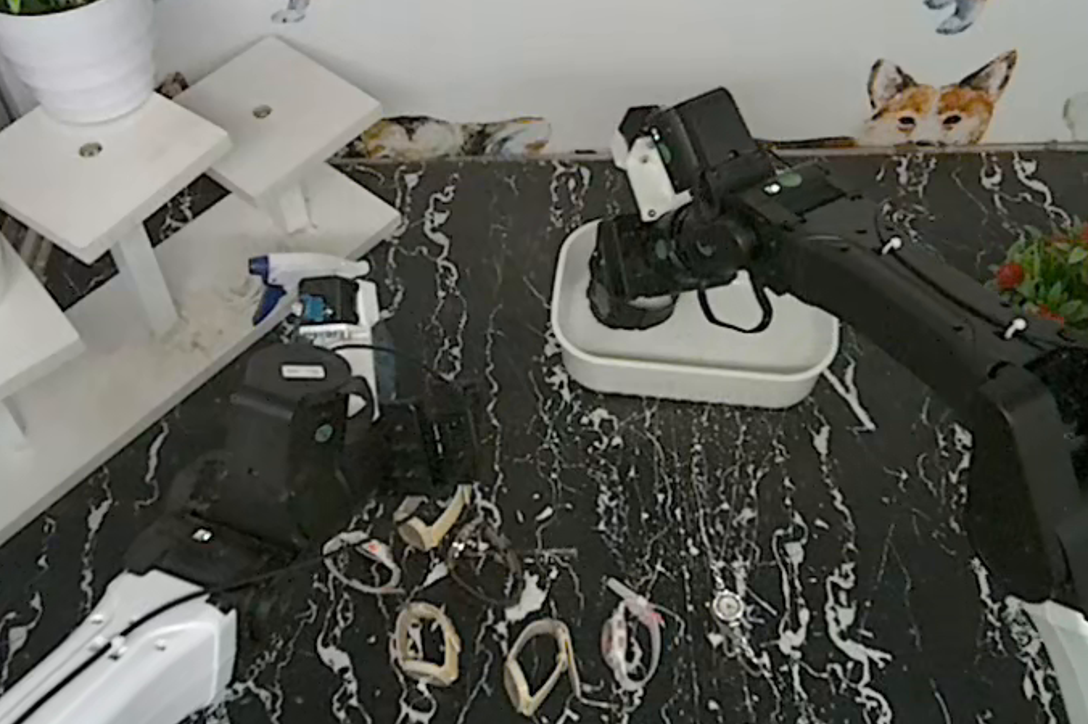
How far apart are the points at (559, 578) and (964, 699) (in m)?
0.315
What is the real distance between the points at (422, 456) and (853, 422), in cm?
44.9
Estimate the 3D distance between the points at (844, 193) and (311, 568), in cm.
39.2
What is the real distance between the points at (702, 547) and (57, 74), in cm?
63.0
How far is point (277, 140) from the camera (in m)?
1.050
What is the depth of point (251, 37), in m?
1.138
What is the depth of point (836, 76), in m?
1.227
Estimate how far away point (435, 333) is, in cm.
110.4
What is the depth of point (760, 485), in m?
1.001
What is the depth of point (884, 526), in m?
0.976
